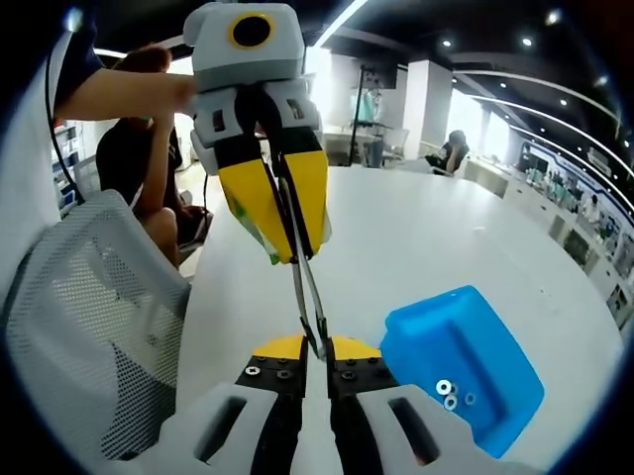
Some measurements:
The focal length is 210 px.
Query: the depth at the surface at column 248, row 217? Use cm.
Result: approx. 8.6 cm
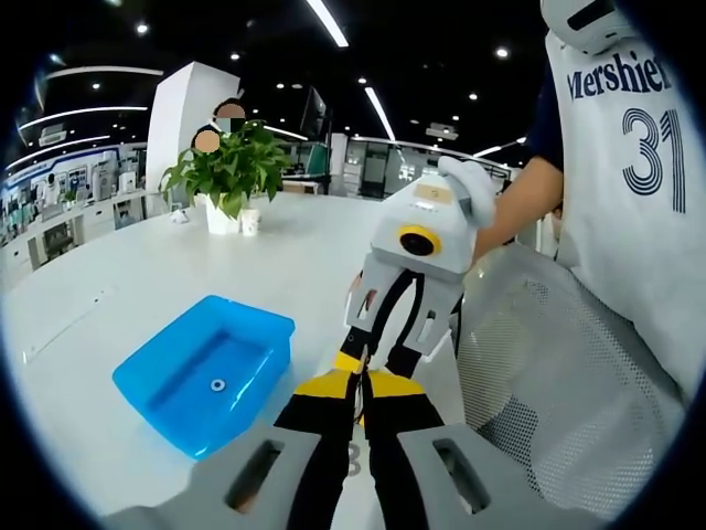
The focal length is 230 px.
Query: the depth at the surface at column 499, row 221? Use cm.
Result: approx. 21.4 cm
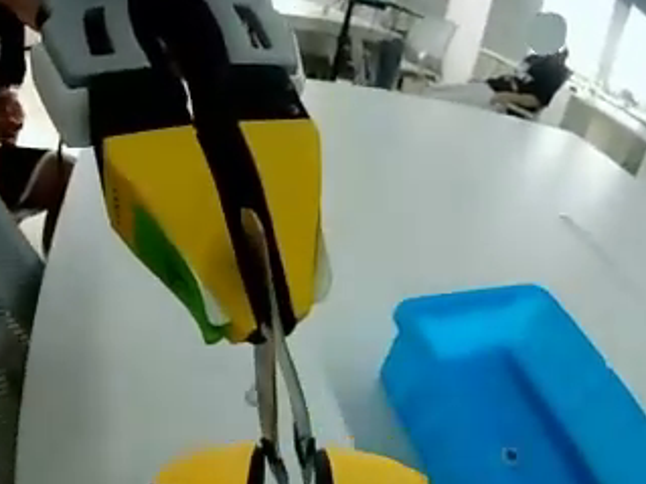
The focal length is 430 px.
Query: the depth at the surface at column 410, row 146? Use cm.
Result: approx. 57.2 cm
